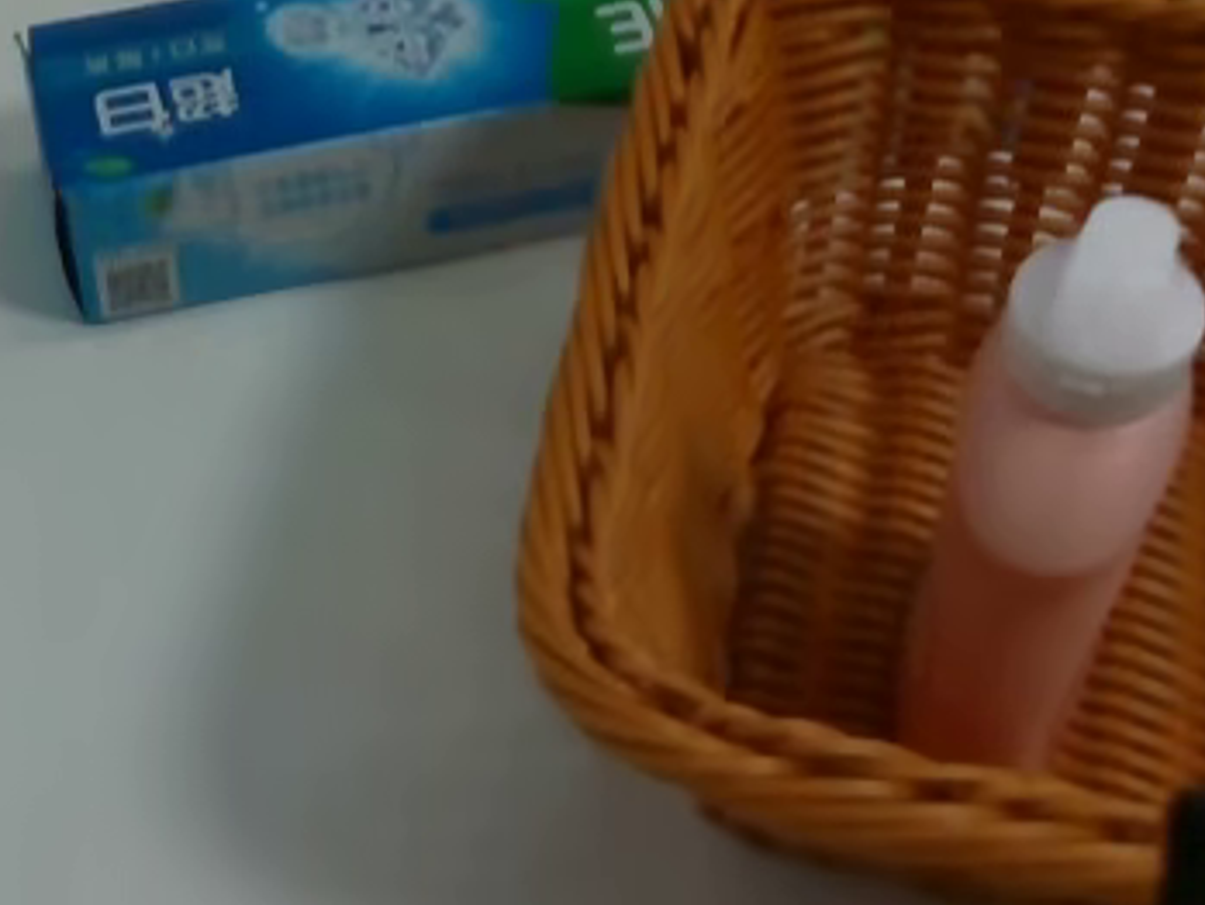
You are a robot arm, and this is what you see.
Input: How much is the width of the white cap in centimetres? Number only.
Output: 3.0
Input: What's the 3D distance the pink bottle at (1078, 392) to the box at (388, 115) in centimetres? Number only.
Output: 17.2
